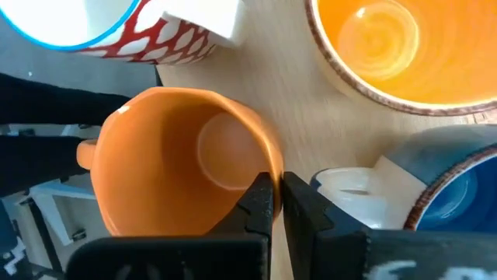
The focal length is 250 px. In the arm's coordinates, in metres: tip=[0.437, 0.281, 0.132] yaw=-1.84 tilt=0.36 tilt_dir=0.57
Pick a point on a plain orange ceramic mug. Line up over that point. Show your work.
Plain orange ceramic mug: pixel (182, 159)
Going straight down, the gripper lands at: (298, 151)
Offset right in the image: about -0.065 m
Offset up in the image: about 0.001 m
Image right, in the arm's axes = (cos(yaw), sin(yaw)) = (cos(-1.84), sin(-1.84)) = (-0.266, -0.964)
Image up, in the arm's axes = (-sin(yaw), cos(yaw)) = (0.964, -0.266)
Move = offset right * image right + offset up * image up = -0.065 * (-0.266, -0.964) + 0.001 * (0.964, -0.266) = (0.018, 0.062) m
New position = tip + move = (0.437, 0.281) + (0.018, 0.062) = (0.455, 0.343) m
Length of the move = sqrt(0.018^2 + 0.062^2) = 0.065 m
Lined up already (within 0.02 m)? 0.065 >= 0.02, so no
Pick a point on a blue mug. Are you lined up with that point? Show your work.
Blue mug: pixel (446, 183)
Going straight down, the gripper lands at: (298, 151)
Offset right in the image: about 0.058 m
Offset up in the image: about 0.008 m, after correcting for the viewing angle (in raw pixels, the point is below the landing spot)
Image right, in the arm's axes = (cos(yaw), sin(yaw)) = (cos(-1.84), sin(-1.84)) = (-0.266, -0.964)
Image up, in the arm's axes = (-sin(yaw), cos(yaw)) = (0.964, -0.266)
Move = offset right * image right + offset up * image up = 0.058 * (-0.266, -0.964) + 0.008 * (0.964, -0.266) = (-0.008, -0.058) m
New position = tip + move = (0.437, 0.281) + (-0.008, -0.058) = (0.429, 0.223) m
Length of the move = sqrt((-0.008)^2 + (-0.058)^2) = 0.059 m
Lined up (within 0.02 m)? 0.059 >= 0.02, so no
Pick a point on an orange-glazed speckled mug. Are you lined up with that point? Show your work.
Orange-glazed speckled mug: pixel (404, 47)
Going straight down, the gripper lands at: (298, 151)
Offset right in the image: about 0.066 m
Offset up in the image: about 0.072 m
Image right, in the arm's axes = (cos(yaw), sin(yaw)) = (cos(-1.84), sin(-1.84)) = (-0.266, -0.964)
Image up, in the arm's axes = (-sin(yaw), cos(yaw)) = (0.964, -0.266)
Move = offset right * image right + offset up * image up = 0.066 * (-0.266, -0.964) + 0.072 * (0.964, -0.266) = (0.052, -0.083) m
New position = tip + move = (0.437, 0.281) + (0.052, -0.083) = (0.489, 0.198) m
Length of the move = sqrt(0.052^2 + (-0.083)^2) = 0.098 m
Lined up (within 0.02 m)? 0.098 >= 0.02, so no
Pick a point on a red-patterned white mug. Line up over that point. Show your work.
Red-patterned white mug: pixel (133, 31)
Going straight down, the gripper lands at: (298, 151)
Offset right in the image: about -0.056 m
Offset up in the image: about 0.062 m
Image right, in the arm's axes = (cos(yaw), sin(yaw)) = (cos(-1.84), sin(-1.84)) = (-0.266, -0.964)
Image up, in the arm's axes = (-sin(yaw), cos(yaw)) = (0.964, -0.266)
Move = offset right * image right + offset up * image up = -0.056 * (-0.266, -0.964) + 0.062 * (0.964, -0.266) = (0.075, 0.037) m
New position = tip + move = (0.437, 0.281) + (0.075, 0.037) = (0.512, 0.318) m
Length of the move = sqrt(0.075^2 + 0.037^2) = 0.084 m
Lined up already (within 0.02 m)? 0.084 >= 0.02, so no
